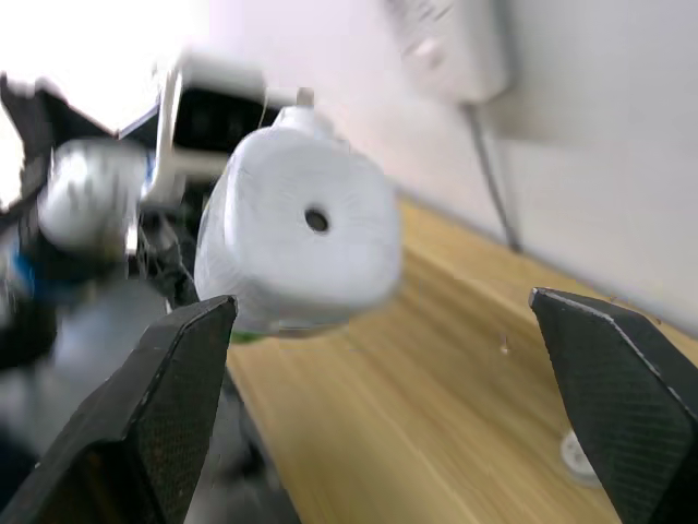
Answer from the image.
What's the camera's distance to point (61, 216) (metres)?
0.251 metres

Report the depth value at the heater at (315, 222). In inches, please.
4.8 inches

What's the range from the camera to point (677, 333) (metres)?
0.300 metres

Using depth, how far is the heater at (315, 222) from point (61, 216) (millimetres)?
209 millimetres

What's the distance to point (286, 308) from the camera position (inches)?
4.5 inches

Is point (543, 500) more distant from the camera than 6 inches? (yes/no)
Yes

